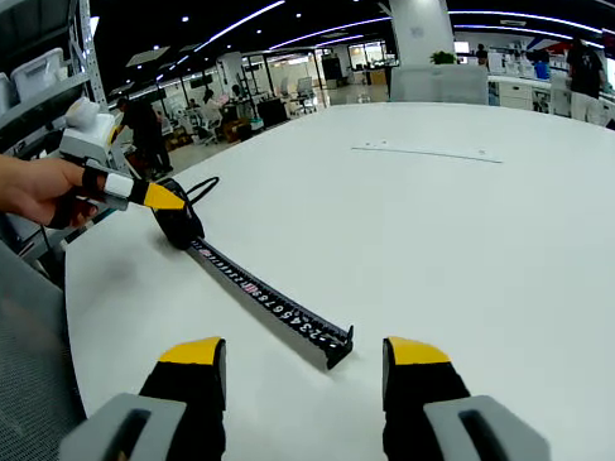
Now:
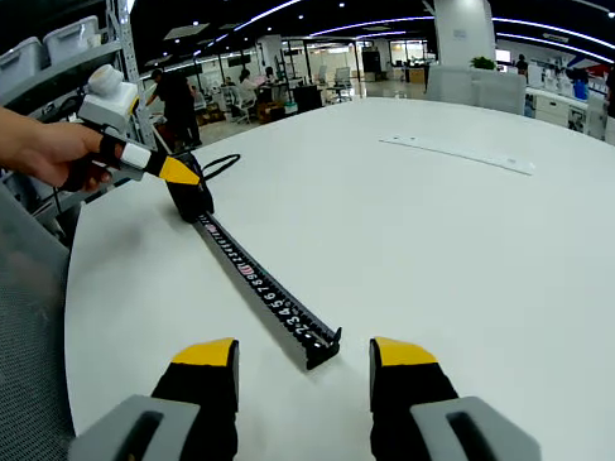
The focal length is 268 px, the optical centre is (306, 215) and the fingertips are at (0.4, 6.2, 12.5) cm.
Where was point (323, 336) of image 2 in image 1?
[337, 336]
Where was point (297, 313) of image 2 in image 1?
[308, 320]
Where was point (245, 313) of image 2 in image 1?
[257, 328]
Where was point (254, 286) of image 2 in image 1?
[261, 301]
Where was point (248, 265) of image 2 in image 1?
[250, 283]
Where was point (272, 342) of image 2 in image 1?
[288, 351]
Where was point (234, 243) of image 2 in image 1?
[232, 264]
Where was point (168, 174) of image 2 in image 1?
[153, 201]
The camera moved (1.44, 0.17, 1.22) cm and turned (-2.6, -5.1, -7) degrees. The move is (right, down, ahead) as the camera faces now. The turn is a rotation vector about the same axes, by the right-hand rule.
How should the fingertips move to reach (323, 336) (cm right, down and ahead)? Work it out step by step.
Same point in image 1: (337, 336)
Lens distortion: small
With the camera's turn undone = (337, 336) rotated by (2.6, 5.1, 7) degrees = (346, 327)
Parallax in x = 346 - 323 = 23 px
Pixels from centre = 346 - 306 = 40 px
Depth = (focal length * move right - pixels from centre * move ahead) / parallax = (268 * 1.44 - 40 * 1.22) / 23 = (385.92 - 48.8) / 23 = 337.12 / 23 = 14.7 cm
Right of the camera ~ 1.0 cm
Down from the camera ~ 7.2 cm
From the fingertips = (right, down, depth) - fingertips = (1.0, 7.2, 14.7) - (0.4, 6.2, 12.5) = (0.6, 1.0, 2.2) cm
Would the fingertips close on that exact spot? no
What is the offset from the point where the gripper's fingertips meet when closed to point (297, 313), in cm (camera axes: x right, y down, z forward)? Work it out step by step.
Same point in image 1: (308, 320)
Lens distortion: small
With the camera's turn undone = (308, 320) rotated by (2.6, 5.1, 7) degrees = (320, 307)
Parallax in x = 320 - 297 = 23 px
Pixels from centre = 320 - 306 = 14 px
Depth = (focal length * move right - pixels from centre * move ahead) / parallax = (268 * 1.44 - 14 * 1.22) / 23 = (385.92 - 17.08) / 23 = 368.84 / 23 = 16.0 cm
Right of the camera ~ -0.6 cm
Down from the camera ~ 6.2 cm
From the fingertips = (right, down, depth) - fingertips = (-0.6, 6.2, 16.0) - (0.4, 6.2, 12.5) = (-1.0, 0.0, 3.5) cm
Would the fingertips close on that exact spot? no
